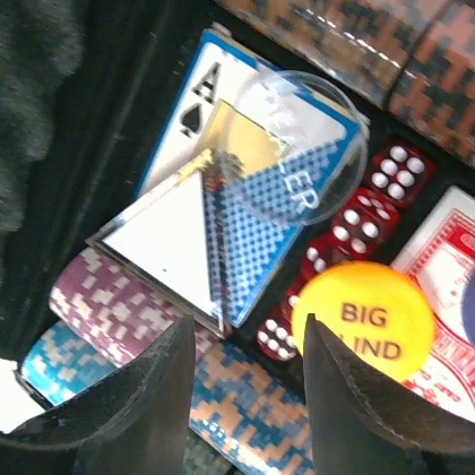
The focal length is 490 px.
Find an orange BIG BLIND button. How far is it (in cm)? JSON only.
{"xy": [366, 302], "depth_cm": 16.6}
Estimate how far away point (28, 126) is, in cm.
18.0
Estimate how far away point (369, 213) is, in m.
0.164
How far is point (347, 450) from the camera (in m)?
0.079
